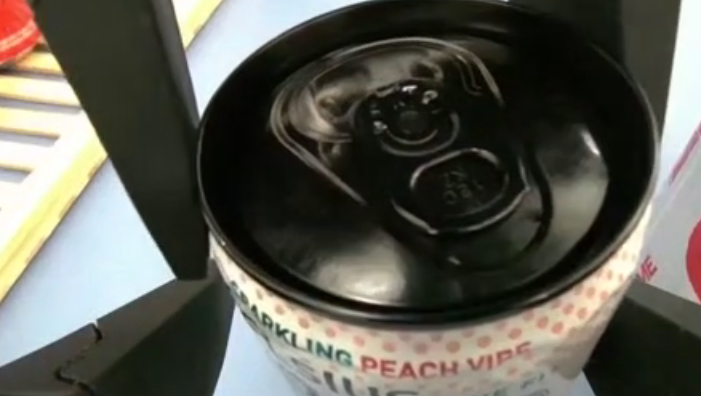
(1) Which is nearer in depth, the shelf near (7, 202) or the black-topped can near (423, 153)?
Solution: The black-topped can.
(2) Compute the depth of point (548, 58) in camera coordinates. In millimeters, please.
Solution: 84mm.
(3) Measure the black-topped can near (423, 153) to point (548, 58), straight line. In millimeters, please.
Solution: 28mm.
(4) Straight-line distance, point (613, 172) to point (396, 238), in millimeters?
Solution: 31mm.
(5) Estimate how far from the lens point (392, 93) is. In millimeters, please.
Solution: 83mm.
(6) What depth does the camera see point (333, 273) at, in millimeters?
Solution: 67mm.
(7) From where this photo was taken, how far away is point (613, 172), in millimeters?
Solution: 71mm.
